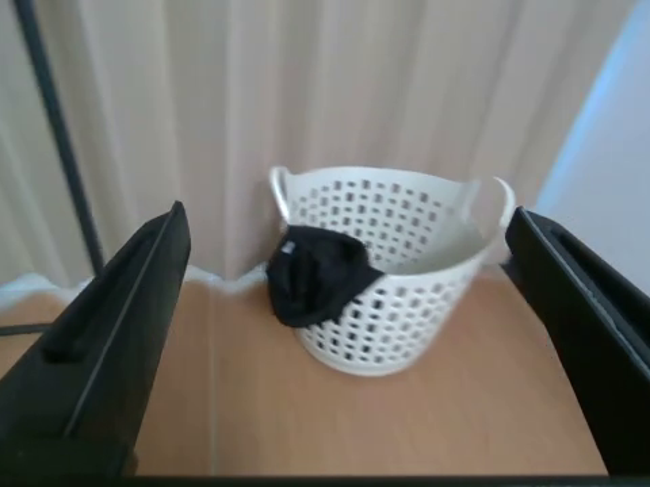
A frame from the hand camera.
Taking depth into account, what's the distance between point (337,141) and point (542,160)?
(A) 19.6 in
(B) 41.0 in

A

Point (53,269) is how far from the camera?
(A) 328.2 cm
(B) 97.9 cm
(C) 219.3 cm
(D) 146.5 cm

B

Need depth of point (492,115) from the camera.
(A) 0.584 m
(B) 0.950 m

B

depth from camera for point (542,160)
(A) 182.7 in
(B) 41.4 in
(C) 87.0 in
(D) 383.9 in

B

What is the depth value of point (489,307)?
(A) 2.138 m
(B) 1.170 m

B

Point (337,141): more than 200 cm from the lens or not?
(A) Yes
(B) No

B

